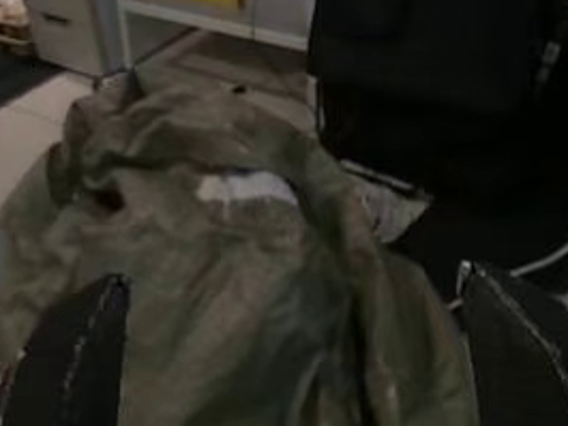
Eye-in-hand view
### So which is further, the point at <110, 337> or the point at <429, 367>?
point at <429, 367>

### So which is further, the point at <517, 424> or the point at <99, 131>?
point at <99, 131>

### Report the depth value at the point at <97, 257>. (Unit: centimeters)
82.5

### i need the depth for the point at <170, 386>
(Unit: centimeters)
76.3

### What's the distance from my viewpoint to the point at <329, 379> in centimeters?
77.5

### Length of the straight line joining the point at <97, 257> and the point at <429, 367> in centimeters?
32.6

